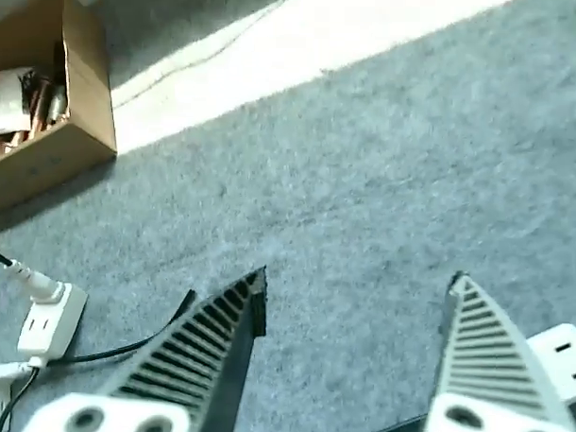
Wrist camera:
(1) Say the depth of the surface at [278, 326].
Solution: 0.253 m.
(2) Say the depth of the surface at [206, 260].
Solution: 0.285 m.
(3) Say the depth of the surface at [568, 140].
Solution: 0.232 m.
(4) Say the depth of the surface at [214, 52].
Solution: 0.343 m.
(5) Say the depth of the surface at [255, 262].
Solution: 0.272 m.
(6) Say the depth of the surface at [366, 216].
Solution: 0.257 m.
